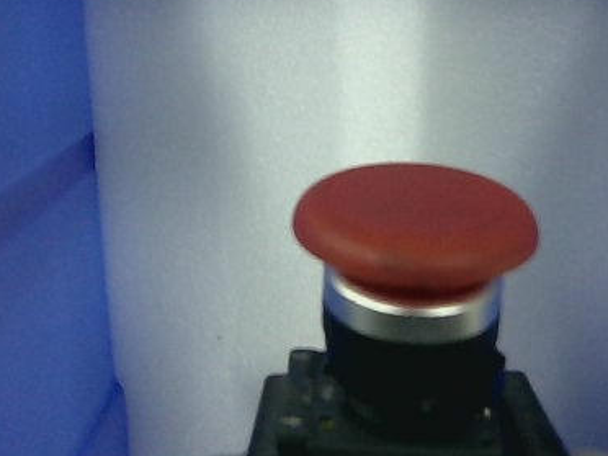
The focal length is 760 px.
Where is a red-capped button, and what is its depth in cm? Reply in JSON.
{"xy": [412, 234], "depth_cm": 12.6}
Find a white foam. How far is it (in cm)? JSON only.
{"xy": [254, 72], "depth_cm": 22.2}
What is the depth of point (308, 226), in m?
0.135
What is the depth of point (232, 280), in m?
0.236
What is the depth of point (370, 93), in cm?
22.3
